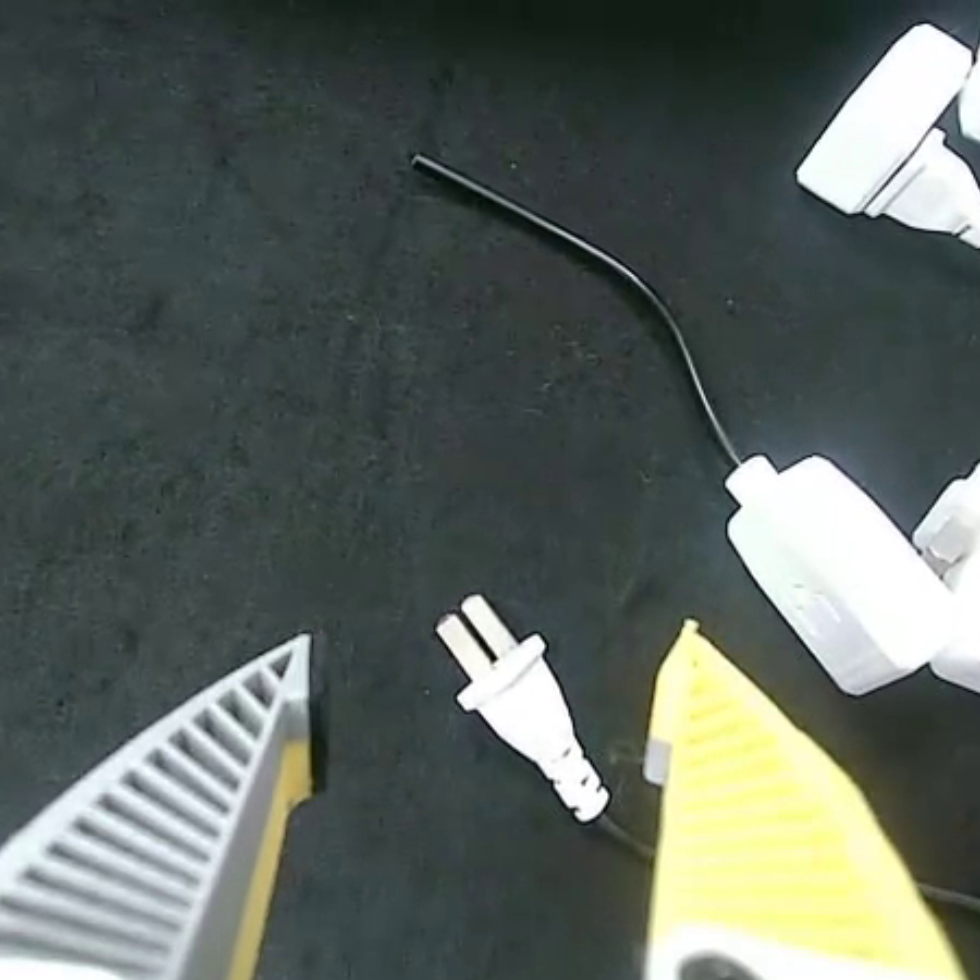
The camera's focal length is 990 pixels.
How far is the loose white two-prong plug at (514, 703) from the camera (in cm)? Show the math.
Real span: about 4.5 cm
Endpoints: (468, 597), (549, 782)
Span in the image = sqrt((549 - 468)^2 + (782 - 597)^2) = 202 px
Depth = focal length * real span / span in the image = 990 * 4.5 / 202 = 22.1 cm
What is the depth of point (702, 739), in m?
0.118
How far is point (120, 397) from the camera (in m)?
0.252
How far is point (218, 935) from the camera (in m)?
0.088
